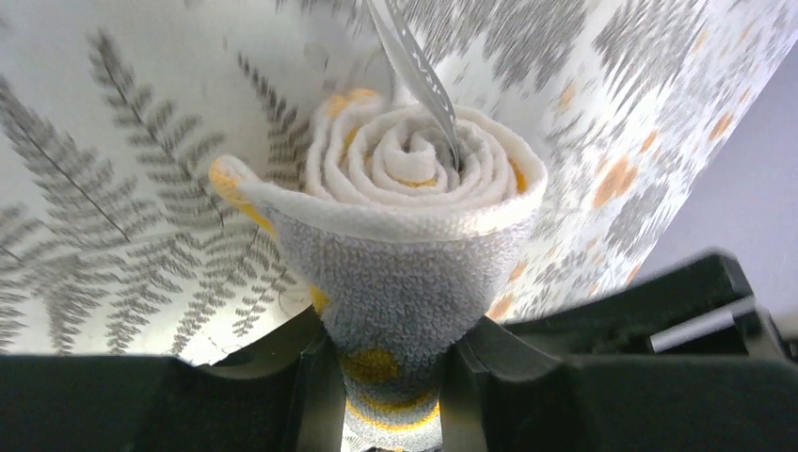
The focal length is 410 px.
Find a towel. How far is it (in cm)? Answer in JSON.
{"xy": [403, 231], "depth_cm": 7.3}
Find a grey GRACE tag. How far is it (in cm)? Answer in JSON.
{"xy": [411, 65], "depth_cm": 11.3}
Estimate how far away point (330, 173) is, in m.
0.089
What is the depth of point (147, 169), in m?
0.100
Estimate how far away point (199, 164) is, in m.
0.108
